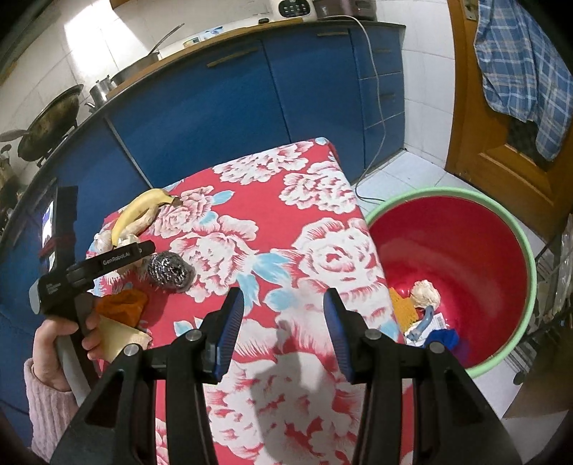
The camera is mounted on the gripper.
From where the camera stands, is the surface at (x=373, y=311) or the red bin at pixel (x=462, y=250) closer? Should be the surface at (x=373, y=311).
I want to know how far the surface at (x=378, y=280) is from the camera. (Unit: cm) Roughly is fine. Roughly 18 cm from the viewpoint.
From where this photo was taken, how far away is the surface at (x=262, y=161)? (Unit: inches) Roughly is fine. 14 in from the camera.
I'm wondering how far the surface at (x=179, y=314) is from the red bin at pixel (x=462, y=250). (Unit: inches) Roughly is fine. Looks like 16 in.
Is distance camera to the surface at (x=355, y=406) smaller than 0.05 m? No
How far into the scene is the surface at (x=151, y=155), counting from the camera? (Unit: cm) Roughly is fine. It's 48 cm away.
